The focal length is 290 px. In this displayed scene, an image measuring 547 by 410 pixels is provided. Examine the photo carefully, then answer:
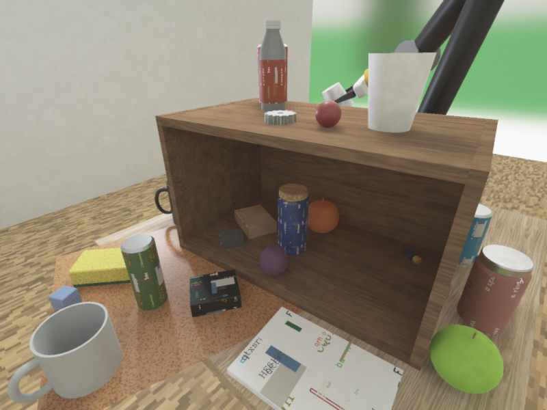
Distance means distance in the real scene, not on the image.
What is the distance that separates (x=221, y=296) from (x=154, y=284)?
0.12 m

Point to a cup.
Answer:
(396, 89)

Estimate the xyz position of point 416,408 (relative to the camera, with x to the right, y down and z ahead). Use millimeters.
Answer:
(185, 262, 376)

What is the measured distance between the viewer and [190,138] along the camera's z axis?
620 mm

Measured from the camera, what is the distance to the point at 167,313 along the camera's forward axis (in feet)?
1.70

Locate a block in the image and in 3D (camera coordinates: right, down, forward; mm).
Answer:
(231, 238), at (-94, 76, 654)

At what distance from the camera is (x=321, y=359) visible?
42.7 centimetres

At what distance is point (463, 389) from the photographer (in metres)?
0.37

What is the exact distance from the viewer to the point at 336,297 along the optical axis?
526 millimetres

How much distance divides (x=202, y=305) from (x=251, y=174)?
1.379ft

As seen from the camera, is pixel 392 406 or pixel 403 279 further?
pixel 403 279

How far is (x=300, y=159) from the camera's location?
76.2 centimetres

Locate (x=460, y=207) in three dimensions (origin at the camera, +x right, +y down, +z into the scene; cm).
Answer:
(19.7, 0.3, 30.7)

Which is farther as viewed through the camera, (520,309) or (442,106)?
(442,106)

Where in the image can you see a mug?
(74,364)

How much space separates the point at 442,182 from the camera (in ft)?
1.92

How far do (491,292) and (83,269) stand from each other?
711mm

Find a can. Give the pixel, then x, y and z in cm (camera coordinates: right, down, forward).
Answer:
(144,271), at (-21.3, 11.0, 48.2)

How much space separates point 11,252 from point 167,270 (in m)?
2.19

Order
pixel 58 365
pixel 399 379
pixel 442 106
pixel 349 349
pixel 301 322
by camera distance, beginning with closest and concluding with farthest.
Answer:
pixel 58 365 → pixel 399 379 → pixel 349 349 → pixel 301 322 → pixel 442 106

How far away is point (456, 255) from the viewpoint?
1.078ft
